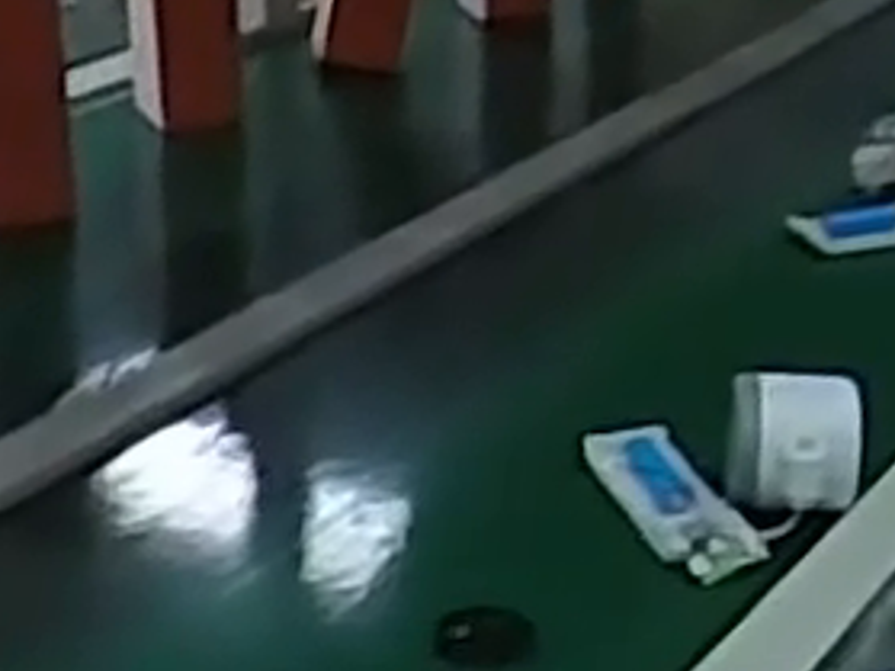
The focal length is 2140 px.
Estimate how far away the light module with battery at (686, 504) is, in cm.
92.0
